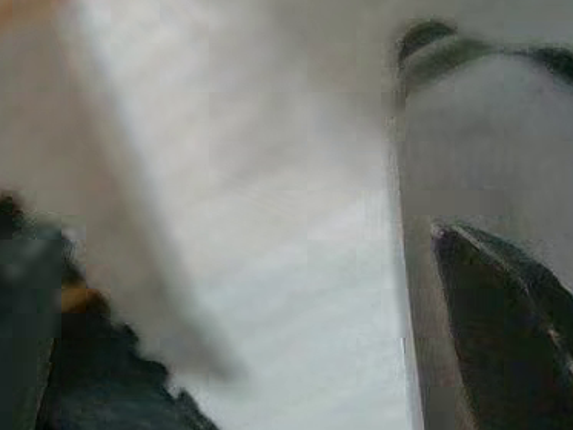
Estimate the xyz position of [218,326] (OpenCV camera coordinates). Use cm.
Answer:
(-8.8, 14.0, 80.3)

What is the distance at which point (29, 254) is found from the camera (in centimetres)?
8.9

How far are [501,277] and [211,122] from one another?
1.912 feet

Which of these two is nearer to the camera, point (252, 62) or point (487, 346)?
point (487, 346)

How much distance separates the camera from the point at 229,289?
2.476ft

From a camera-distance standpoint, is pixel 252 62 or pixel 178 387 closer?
pixel 252 62

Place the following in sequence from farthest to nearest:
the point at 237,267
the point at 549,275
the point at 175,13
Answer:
the point at 237,267, the point at 175,13, the point at 549,275

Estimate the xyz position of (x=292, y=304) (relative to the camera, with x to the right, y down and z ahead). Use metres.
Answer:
(0.005, 0.103, 0.747)

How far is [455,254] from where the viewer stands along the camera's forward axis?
111mm

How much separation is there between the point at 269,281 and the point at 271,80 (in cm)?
24.2

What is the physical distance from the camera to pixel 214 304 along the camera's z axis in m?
0.78

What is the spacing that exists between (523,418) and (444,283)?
0.102 feet

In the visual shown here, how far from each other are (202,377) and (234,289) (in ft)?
0.57

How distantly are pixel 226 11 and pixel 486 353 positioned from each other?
546mm

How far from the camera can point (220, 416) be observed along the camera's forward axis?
0.87m

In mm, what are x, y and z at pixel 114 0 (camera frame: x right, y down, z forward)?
(-173, -216, 603)

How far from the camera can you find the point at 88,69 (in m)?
0.65

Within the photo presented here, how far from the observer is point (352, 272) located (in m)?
0.71

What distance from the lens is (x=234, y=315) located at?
30.45 inches

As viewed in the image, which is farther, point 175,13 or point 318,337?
point 318,337

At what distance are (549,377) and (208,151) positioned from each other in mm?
610

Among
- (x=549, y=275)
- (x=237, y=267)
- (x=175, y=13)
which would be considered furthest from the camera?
(x=237, y=267)

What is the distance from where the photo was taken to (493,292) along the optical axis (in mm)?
97
